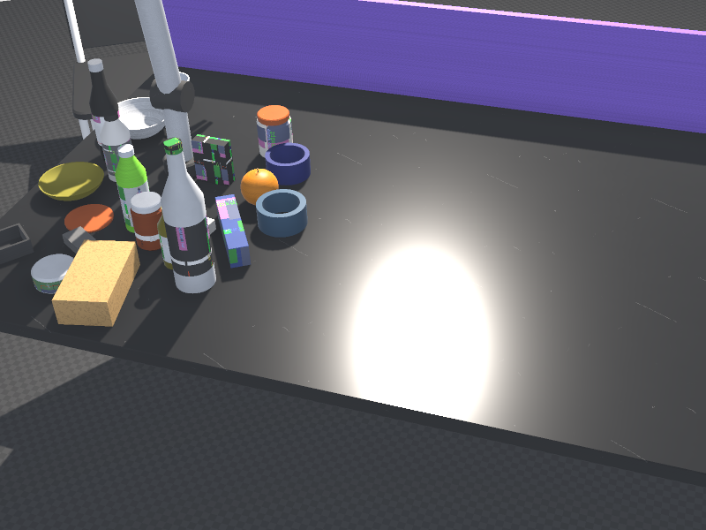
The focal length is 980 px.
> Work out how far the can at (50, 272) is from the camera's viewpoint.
about 181 cm
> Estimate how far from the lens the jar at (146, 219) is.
about 186 cm
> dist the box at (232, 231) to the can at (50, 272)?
about 35 cm
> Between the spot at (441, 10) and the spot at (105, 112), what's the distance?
about 79 cm
